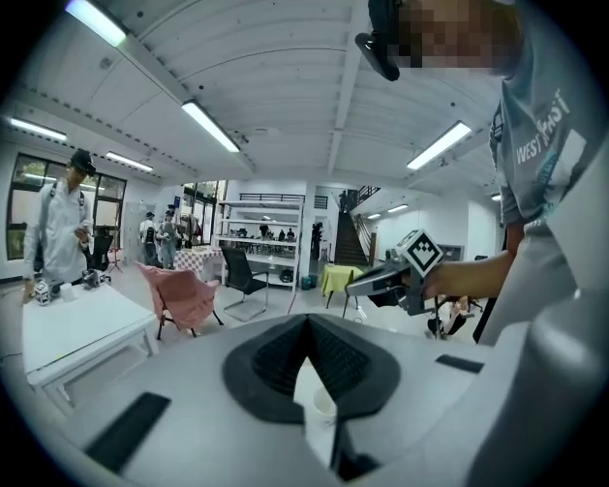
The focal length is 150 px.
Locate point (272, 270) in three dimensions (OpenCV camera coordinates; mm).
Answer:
(-754, 640, 3369)

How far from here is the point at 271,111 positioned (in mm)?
1580

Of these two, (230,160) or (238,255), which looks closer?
(238,255)

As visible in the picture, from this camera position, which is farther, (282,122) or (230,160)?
(230,160)

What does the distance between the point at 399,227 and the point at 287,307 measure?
4730mm

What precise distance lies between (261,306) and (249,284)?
0.656 meters

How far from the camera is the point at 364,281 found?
0.262 metres

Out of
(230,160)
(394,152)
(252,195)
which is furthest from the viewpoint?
(252,195)

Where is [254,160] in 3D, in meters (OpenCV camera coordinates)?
(-1.150, -1.909, 2.987)

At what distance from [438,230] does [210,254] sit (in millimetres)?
5436

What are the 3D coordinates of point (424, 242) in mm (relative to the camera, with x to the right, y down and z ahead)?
(216, -2, 220)

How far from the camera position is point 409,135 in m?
1.605

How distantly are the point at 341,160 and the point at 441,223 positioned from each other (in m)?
3.170

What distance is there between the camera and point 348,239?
16.205ft

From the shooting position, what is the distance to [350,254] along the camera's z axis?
4914mm

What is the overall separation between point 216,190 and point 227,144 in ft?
20.558

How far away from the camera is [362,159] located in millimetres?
2584

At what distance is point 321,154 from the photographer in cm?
263.6

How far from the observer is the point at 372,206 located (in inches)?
188.32

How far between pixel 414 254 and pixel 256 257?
3.272 meters

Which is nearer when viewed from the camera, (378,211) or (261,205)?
(261,205)

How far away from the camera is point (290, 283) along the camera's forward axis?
2928 mm

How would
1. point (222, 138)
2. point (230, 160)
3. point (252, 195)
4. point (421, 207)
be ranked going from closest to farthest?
point (222, 138)
point (230, 160)
point (421, 207)
point (252, 195)
